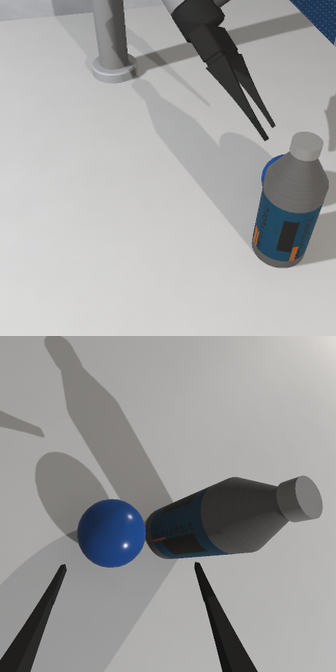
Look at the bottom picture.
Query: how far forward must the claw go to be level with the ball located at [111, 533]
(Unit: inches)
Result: about 1.6in
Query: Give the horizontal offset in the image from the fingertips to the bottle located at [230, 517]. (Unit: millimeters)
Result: right: 76mm
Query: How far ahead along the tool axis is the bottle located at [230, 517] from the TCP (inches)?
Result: about 1.0in
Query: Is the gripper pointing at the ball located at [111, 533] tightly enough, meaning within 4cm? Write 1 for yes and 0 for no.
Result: 1
